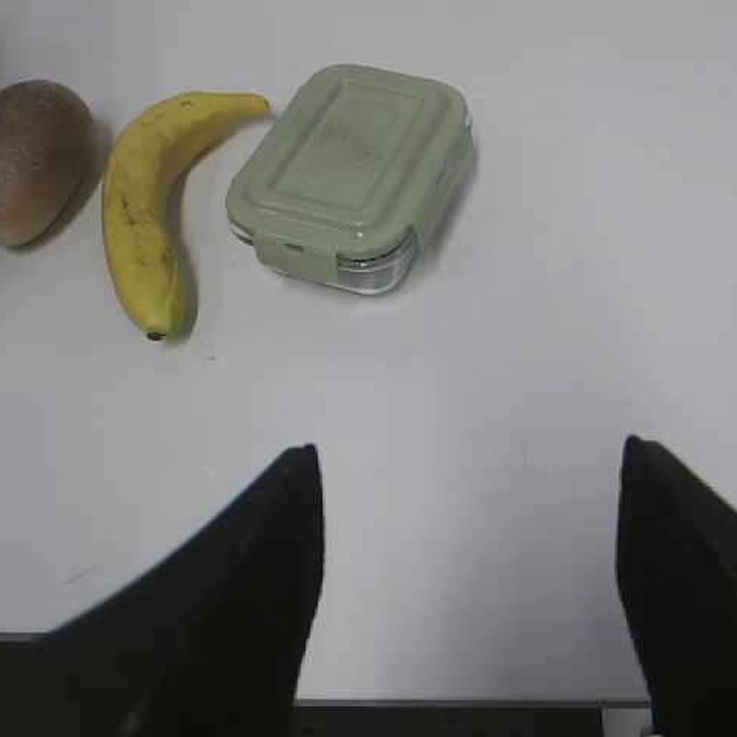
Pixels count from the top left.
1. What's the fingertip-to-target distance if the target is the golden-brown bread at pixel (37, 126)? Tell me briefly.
My estimate: 42.1 cm.
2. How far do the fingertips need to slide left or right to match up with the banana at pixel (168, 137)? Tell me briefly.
17.5 cm left or so.
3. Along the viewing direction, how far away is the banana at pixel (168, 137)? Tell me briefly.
Around 45.9 cm.
